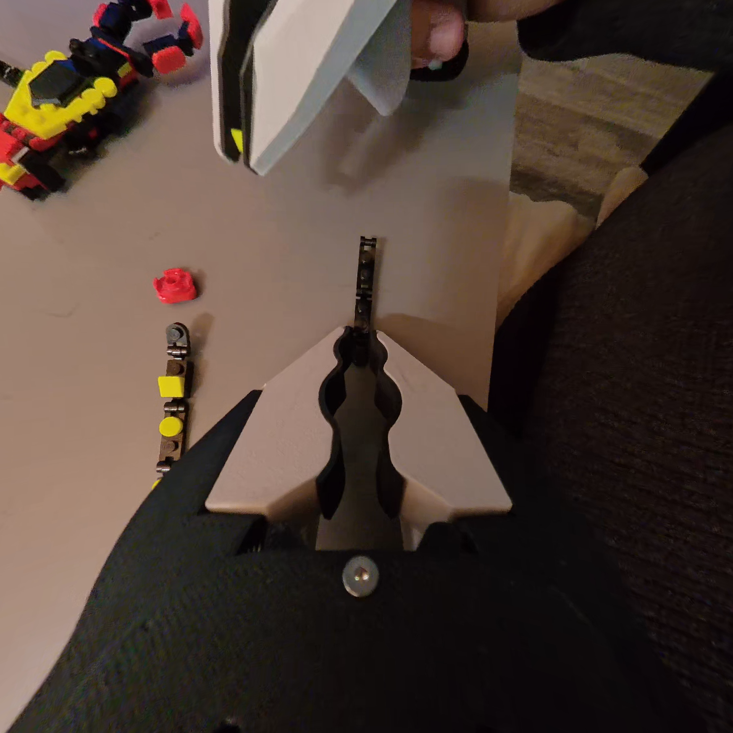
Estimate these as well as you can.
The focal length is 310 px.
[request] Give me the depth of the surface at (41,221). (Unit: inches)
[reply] 5.6 in
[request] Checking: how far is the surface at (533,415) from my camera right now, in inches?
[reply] 5.5 in
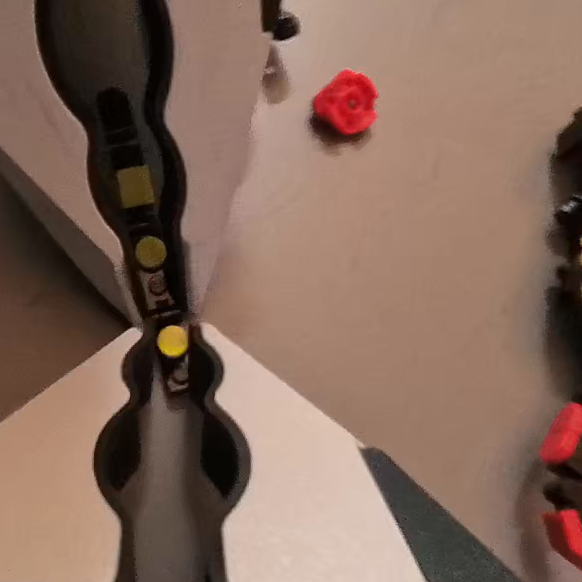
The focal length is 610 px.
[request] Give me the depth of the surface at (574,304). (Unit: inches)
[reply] 6.9 in
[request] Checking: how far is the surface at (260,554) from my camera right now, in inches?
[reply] 2.9 in
